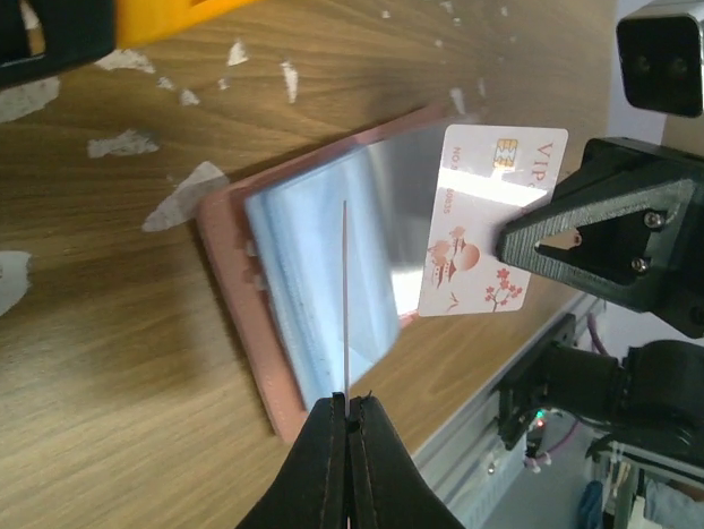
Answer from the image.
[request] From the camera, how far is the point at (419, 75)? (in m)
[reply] It's about 0.233m away.
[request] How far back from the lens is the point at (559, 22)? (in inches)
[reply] Estimated at 15.4in.
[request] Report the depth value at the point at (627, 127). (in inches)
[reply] The camera is 23.2in from the point at (627, 127).
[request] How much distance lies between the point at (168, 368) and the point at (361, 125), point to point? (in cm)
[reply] approx 13.0cm
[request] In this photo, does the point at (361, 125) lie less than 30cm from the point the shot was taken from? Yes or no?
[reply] yes
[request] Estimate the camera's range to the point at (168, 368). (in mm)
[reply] Estimated at 142mm.
